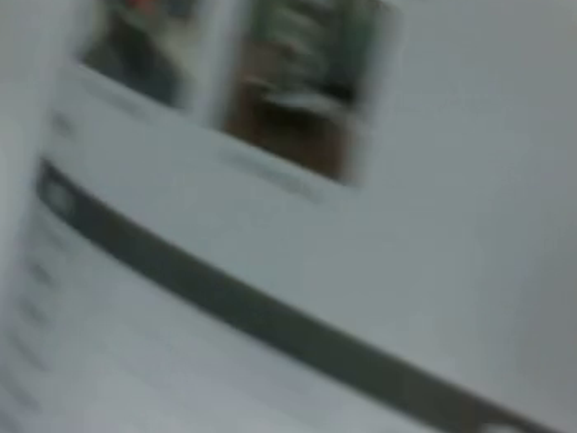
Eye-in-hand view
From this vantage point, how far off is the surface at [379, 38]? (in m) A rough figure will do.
0.17 m
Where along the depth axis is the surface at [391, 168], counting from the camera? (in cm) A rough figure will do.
17 cm
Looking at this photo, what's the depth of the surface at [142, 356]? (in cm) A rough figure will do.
20 cm
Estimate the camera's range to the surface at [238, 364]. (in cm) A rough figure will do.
18 cm
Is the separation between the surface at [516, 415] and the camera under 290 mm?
yes
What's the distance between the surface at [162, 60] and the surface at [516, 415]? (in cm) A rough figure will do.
10 cm
